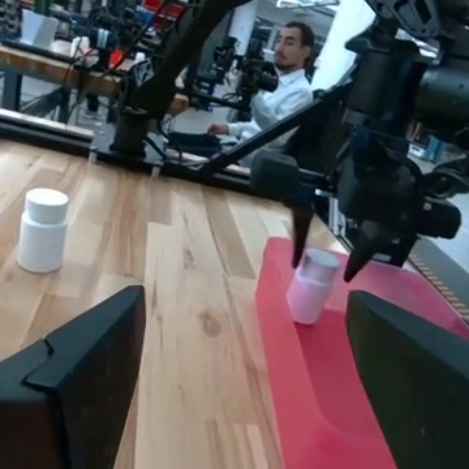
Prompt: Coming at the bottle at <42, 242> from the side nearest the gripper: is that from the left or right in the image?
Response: Right.

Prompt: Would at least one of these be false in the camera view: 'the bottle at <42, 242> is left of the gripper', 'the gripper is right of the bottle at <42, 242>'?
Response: No.

